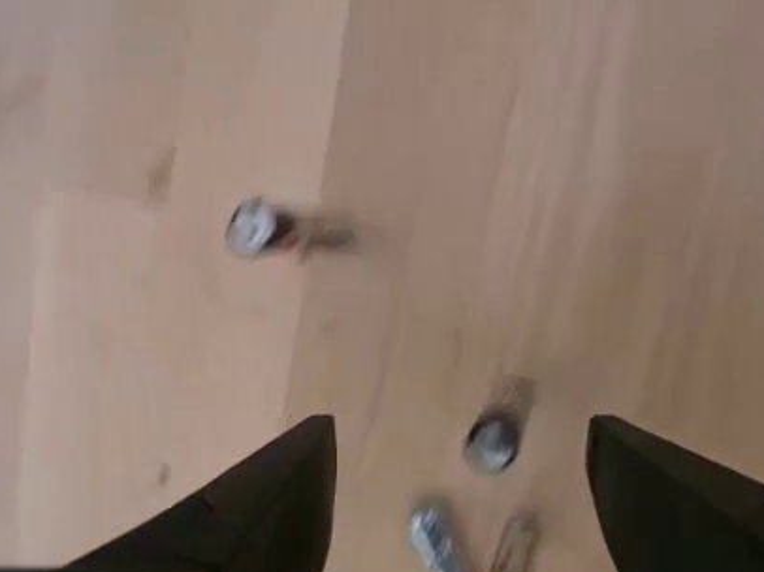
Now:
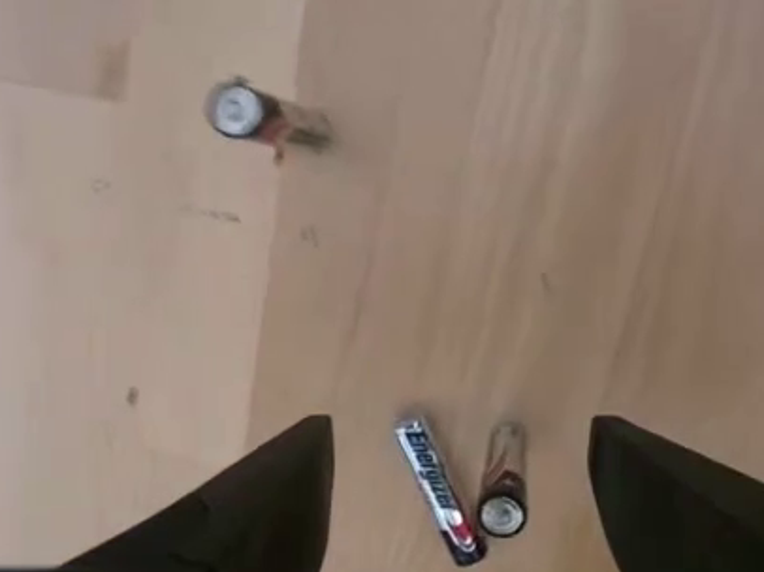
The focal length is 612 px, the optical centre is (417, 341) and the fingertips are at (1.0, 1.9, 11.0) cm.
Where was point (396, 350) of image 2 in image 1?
[413, 440]
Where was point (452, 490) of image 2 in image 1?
out of view
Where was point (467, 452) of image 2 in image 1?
[481, 544]
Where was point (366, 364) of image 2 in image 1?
[384, 451]
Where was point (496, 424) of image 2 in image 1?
[510, 517]
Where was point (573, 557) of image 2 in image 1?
out of view
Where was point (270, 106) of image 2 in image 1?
[283, 223]
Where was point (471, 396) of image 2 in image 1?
[486, 487]
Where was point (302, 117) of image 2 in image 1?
[319, 226]
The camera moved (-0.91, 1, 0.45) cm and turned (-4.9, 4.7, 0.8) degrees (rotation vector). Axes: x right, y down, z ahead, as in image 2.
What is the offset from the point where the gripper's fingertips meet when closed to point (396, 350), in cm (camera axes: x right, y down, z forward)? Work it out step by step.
In image 1: (413, 440)
Lens distortion: small
Without the rotation = (413, 440) rotated by (4.9, -4.7, -0.8) degrees = (364, 388)
Shift in y = 388 - 350 = 38 px
Pixels from centre = 388 - 341 = 47 px
Depth = (focal length × move down - pixels from centre × move ahead) / shift = (612 × 1 - 47 × 0.45) / 38 = (612 - 21.15) / 38 = 590.85 / 38 = 15.5 cm
Right of the camera = (x - centre x) × depth / focal length = (396 - 417) × 15.5 / 612 = -0.5 cm
Down from the camera = (y - centre y) × depth / focal length = (350 - 341) × 15.5 / 612 = 0.2 cm
From the fingertips = (right, down, depth) - fingertips = (-0.5, 0.2, 15.5) - (1.0, 1.9, 11.0) = (-1.5, -1.7, 4.5) cm
Between the fingers? no
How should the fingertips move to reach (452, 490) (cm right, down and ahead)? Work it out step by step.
In image 1: out of view, so can't triangulate
Depth ≈ 16.0 cm
Right of the camera = (x - centre x) × depth / focal length = (452 - 417) × 16.0 / 612 = 0.9 cm
Down from the camera = (y - centre y) × depth / focal length = (490 - 341) × 16.0 / 612 = 3.9 cm
From the fingertips = (right, down, depth) - fingertips = (0.9, 3.9, 16.0) - (1.0, 1.9, 11.0) = (-0.1, 2.0, 5.0) cm
Between the fingers? no
